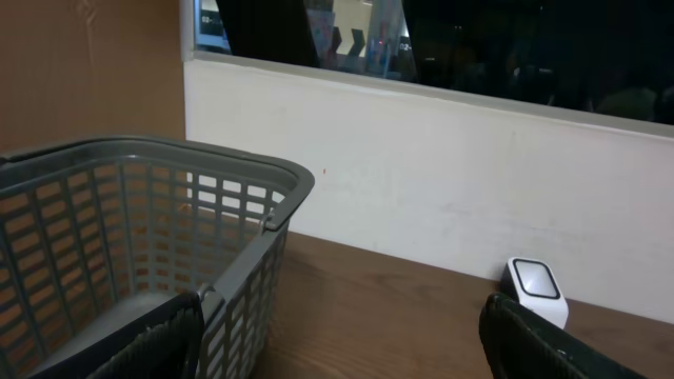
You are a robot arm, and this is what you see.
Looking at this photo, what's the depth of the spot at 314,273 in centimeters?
68.3
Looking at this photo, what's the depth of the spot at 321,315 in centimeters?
57.7
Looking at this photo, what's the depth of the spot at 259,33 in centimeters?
75.7
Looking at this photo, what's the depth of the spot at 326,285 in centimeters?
65.0
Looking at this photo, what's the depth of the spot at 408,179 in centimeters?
73.0
